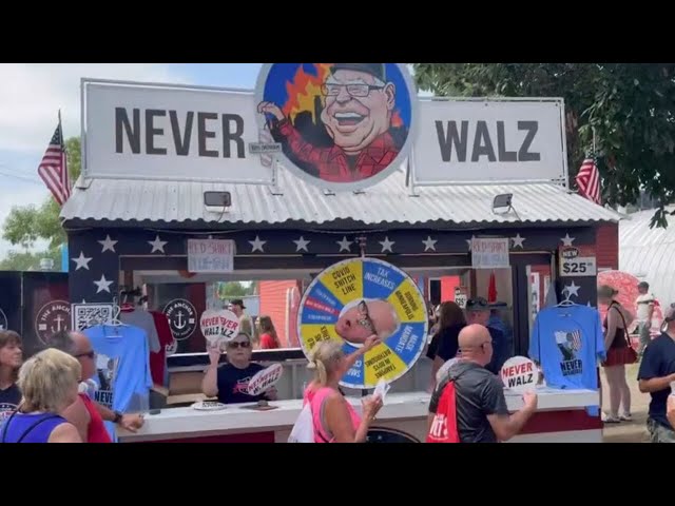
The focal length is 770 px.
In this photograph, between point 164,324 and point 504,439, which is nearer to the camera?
point 504,439

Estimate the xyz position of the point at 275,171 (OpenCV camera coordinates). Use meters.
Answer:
(-0.57, -0.75, 7.13)

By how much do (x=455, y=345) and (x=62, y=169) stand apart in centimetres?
390

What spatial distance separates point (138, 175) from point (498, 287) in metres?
4.40

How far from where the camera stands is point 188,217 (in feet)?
20.7

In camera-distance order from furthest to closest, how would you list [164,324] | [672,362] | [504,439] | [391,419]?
[164,324]
[391,419]
[672,362]
[504,439]

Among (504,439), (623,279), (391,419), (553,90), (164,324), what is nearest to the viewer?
(504,439)

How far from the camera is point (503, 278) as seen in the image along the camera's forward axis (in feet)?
29.5

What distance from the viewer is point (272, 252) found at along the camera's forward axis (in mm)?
6770

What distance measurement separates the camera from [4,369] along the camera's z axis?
4629 millimetres

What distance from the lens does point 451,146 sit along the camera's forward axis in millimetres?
7645

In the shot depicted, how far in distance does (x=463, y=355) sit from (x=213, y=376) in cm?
271

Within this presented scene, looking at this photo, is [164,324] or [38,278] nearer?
[164,324]

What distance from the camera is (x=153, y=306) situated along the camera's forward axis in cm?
1060

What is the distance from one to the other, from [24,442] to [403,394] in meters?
4.39

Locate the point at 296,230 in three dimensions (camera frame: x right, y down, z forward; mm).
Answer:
(-355, -198, 6773)

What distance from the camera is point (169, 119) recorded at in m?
6.93

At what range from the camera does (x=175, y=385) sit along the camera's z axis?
31.7ft

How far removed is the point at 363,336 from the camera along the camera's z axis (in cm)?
662

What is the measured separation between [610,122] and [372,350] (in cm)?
505

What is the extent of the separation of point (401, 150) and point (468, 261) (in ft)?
6.32

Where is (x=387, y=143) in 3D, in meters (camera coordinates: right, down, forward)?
(0.45, -0.99, 6.99)

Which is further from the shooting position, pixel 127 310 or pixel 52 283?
pixel 52 283
